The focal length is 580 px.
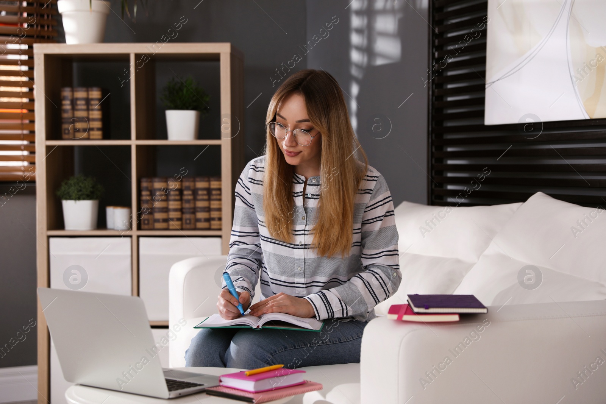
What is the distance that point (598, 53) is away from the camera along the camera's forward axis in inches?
70.0

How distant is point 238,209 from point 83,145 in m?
1.77

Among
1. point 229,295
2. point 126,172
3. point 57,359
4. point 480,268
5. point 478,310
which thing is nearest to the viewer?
point 478,310

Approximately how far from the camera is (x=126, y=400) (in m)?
1.05

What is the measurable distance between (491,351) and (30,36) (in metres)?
2.80

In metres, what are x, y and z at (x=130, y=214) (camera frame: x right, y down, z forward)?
(-0.84, 0.06, 2.83)

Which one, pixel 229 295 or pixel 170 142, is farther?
pixel 170 142

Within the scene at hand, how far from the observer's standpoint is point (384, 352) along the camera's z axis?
3.66 feet

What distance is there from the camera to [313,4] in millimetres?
3322

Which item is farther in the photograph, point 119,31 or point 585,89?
point 119,31

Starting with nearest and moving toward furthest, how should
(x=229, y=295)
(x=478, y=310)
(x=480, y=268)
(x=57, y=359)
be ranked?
(x=478, y=310) < (x=229, y=295) < (x=480, y=268) < (x=57, y=359)

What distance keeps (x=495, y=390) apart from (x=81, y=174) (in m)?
2.42

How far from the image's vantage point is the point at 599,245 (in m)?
1.41

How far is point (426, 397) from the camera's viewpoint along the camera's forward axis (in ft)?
3.67

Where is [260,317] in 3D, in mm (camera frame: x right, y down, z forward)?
(-106, 287, 1452)

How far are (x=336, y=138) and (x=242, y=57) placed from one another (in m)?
1.67

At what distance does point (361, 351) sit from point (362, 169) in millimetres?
607

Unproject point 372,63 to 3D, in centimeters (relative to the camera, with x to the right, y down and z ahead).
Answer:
(36, -71, 300)

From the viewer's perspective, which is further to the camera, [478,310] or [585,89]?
[585,89]

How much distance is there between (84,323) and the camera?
1053 millimetres

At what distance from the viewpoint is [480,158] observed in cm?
237

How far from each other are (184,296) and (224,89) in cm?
109

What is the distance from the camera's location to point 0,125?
9.70 feet
